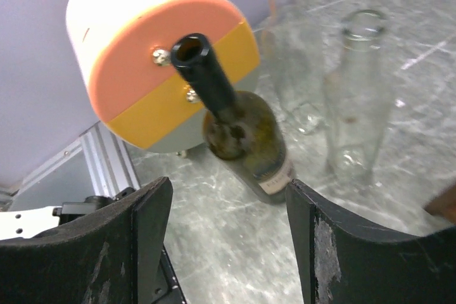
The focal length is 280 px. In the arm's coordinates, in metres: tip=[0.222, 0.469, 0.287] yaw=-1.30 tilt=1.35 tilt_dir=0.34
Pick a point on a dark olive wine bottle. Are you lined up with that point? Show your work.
Dark olive wine bottle: at (242, 135)
Going straight down, the gripper lands at: (294, 249)
Error right in the picture ~ -0.012 m
Error up in the picture ~ 0.071 m
Picture right, in the arm's axes = (cos(yaw), sin(yaw)) = (cos(-1.30), sin(-1.30)) = (0.267, -0.964)
Picture up, in the arm's axes = (-sin(yaw), cos(yaw)) = (0.964, 0.267)
Move = error right * picture right + error up * picture up = -0.012 * (0.267, -0.964) + 0.071 * (0.964, 0.267) = (0.065, 0.031) m
Goal = tip + move = (0.222, 0.469) + (0.065, 0.031) = (0.287, 0.500) m
Distance to move = sqrt(0.065**2 + 0.031**2) = 0.072 m
Lined up (within 0.02 m)? 0.072 >= 0.02, so no
